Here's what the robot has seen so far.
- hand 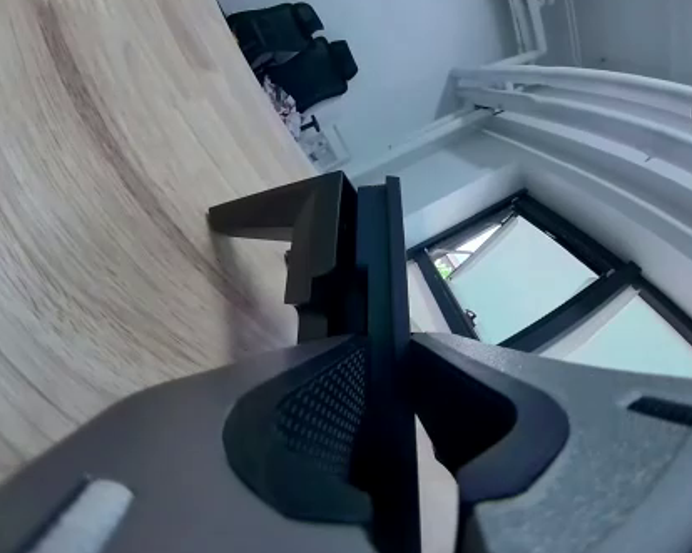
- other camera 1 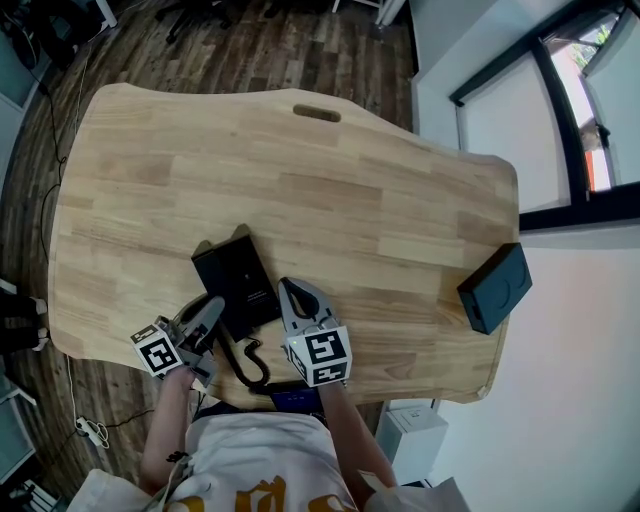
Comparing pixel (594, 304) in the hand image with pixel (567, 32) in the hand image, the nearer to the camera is pixel (594, 304) in the hand image.
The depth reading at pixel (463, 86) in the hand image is 174.6 cm.
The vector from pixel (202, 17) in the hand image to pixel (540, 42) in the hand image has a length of 258.7 cm.
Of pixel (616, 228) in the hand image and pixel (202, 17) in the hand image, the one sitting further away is pixel (616, 228) in the hand image.
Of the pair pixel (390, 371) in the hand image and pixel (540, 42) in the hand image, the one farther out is pixel (540, 42) in the hand image.
